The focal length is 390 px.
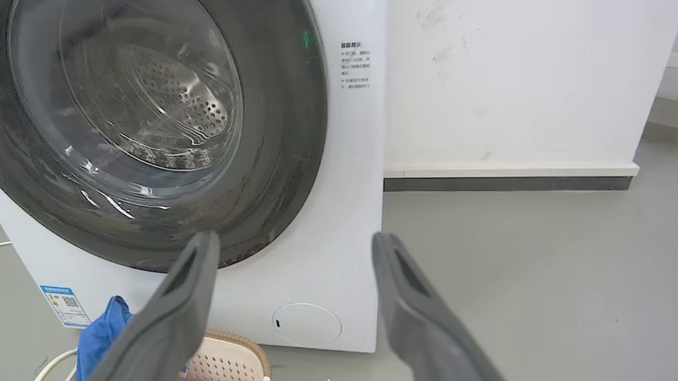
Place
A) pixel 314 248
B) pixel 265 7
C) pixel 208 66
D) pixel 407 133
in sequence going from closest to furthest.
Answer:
1. pixel 265 7
2. pixel 208 66
3. pixel 314 248
4. pixel 407 133

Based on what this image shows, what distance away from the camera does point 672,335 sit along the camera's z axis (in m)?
0.723

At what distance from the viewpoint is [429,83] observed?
102.3cm

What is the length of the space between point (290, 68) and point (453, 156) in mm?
812

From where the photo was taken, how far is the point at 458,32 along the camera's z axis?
0.967 m

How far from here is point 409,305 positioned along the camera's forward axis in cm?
8.4

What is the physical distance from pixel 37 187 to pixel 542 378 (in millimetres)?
825

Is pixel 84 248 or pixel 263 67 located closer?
pixel 263 67

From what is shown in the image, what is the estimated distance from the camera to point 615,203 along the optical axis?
43.00 inches

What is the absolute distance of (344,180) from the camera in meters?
0.486

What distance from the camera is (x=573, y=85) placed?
102.0 centimetres

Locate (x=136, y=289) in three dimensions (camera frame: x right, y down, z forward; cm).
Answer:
(-34.0, 16.6, 61.4)

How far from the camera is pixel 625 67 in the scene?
1000 mm

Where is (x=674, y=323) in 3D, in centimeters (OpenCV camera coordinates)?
(60.5, 24.1, 74.8)

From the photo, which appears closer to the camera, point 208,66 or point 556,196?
point 208,66

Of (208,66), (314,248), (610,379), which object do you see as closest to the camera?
(208,66)

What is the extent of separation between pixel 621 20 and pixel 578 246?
50.5 cm

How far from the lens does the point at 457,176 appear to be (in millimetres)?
1131

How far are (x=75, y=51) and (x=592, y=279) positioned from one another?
0.996 meters

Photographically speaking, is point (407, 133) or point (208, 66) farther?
point (407, 133)

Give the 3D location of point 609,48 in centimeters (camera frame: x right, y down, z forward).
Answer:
(60.7, -31.9, 97.9)

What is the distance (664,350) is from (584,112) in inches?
22.98

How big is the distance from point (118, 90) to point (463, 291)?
724mm
